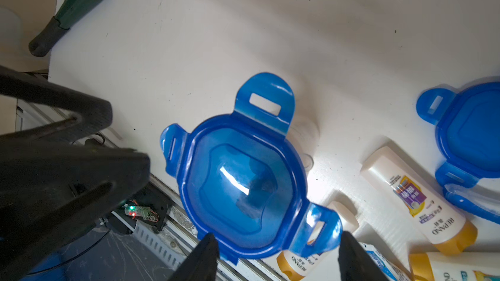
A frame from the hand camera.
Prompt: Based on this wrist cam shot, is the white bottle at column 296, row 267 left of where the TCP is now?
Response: No

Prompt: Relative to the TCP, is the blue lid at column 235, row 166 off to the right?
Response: No

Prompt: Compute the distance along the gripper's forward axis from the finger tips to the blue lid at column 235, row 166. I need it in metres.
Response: Approximately 0.03 m

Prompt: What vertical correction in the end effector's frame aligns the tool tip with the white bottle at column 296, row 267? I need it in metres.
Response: Down by 0.17 m

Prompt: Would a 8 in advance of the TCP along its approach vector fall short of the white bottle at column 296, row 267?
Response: No

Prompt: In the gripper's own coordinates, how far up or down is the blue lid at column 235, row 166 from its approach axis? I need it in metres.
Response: Up by 0.02 m

